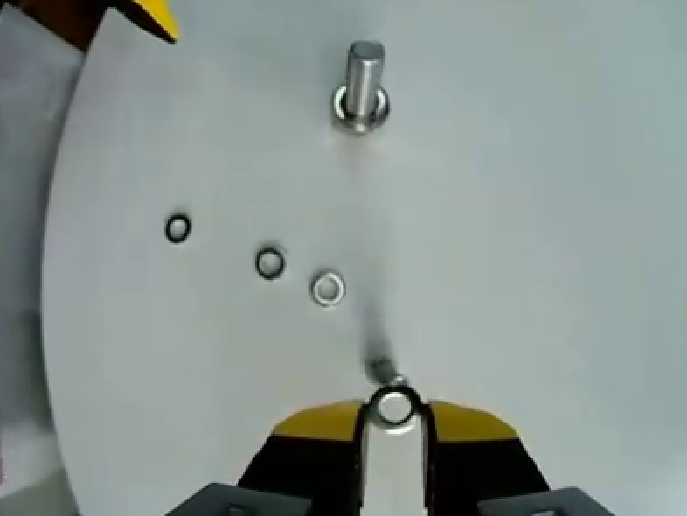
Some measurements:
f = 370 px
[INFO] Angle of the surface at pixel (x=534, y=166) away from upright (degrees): 90°
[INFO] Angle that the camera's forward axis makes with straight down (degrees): 12°
